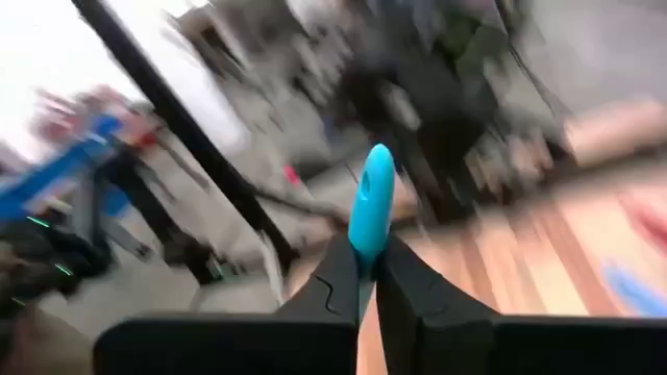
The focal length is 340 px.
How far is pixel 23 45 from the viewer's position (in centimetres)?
390.8

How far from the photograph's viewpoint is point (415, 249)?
25.58 inches

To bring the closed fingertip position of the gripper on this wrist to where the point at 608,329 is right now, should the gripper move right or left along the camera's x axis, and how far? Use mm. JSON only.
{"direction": "right", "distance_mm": 18}

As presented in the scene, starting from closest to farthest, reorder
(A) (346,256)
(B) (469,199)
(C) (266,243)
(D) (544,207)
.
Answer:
(A) (346,256), (D) (544,207), (B) (469,199), (C) (266,243)

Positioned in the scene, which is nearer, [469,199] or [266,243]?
[469,199]

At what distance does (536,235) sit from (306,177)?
58.3 centimetres

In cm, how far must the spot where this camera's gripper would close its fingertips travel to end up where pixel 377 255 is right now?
2.1

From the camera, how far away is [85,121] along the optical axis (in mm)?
4263

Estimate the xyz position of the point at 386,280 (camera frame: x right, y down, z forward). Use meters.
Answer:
(0.012, 0.022, 0.080)

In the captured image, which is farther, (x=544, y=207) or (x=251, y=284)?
(x=251, y=284)

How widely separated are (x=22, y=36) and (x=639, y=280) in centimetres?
562.2

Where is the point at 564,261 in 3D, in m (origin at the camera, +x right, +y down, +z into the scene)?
(0.340, 0.108, 0.493)

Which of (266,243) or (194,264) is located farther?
(194,264)

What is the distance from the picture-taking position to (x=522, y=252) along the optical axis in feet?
1.76

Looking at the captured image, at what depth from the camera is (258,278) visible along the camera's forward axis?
81.4cm

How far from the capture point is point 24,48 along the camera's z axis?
3.91 meters

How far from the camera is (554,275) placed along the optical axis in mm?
485

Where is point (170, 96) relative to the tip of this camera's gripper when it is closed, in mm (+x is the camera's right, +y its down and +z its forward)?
(-283, -173, 451)

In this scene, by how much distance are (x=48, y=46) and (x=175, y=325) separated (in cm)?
542.0

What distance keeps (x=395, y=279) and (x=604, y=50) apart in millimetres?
3119

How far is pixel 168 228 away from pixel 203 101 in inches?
141.65

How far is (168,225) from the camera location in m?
0.81

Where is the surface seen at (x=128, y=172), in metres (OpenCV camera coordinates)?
(-0.470, -0.038, 0.768)

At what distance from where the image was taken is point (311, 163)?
0.96 meters

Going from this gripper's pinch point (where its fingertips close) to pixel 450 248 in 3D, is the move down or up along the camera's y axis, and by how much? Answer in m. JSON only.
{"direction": "down", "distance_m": 0.090}

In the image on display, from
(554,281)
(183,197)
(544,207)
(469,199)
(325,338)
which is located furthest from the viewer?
(183,197)

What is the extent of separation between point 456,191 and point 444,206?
39 millimetres
